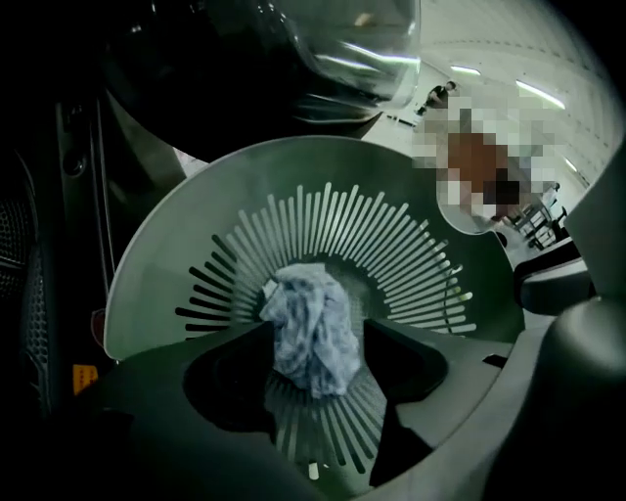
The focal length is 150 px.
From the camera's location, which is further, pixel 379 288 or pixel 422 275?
pixel 379 288

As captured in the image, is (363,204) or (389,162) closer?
(389,162)

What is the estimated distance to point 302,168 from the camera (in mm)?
160

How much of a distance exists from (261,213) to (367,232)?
18.3cm

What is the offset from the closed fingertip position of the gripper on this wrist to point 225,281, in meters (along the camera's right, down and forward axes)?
(-0.125, -0.013, 0.061)

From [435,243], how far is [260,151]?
0.251 m

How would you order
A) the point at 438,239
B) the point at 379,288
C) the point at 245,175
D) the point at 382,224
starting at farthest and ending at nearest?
the point at 379,288 > the point at 382,224 > the point at 438,239 > the point at 245,175

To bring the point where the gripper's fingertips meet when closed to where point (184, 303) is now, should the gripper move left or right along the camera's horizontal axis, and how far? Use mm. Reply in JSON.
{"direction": "left", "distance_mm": 131}

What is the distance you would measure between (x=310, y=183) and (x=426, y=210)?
0.166 m

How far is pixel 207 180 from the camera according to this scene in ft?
0.333

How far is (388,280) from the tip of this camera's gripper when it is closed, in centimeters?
23.5

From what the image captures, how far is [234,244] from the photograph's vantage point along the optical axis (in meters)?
0.167

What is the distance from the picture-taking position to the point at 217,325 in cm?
14.8

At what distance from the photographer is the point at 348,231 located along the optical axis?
0.896ft

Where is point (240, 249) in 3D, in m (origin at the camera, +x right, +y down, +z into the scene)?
(-0.100, -0.001, 0.181)

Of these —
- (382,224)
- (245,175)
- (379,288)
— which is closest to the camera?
(245,175)

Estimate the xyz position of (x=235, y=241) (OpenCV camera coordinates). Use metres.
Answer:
(-0.099, -0.011, 0.166)

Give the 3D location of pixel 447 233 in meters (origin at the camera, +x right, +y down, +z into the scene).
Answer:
(0.180, -0.023, 0.163)

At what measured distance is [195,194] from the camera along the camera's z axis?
97 millimetres

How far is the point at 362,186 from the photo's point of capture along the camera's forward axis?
19.4 centimetres

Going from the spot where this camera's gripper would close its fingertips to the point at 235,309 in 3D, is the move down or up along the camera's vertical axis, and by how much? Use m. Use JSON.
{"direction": "down", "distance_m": 0.035}

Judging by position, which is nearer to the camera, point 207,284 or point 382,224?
point 207,284

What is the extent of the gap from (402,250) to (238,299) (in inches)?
11.17

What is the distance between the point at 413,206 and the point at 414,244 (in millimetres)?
64

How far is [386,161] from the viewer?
0.158 m

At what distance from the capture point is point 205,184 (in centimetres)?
10.2

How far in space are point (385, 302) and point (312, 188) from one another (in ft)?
0.933
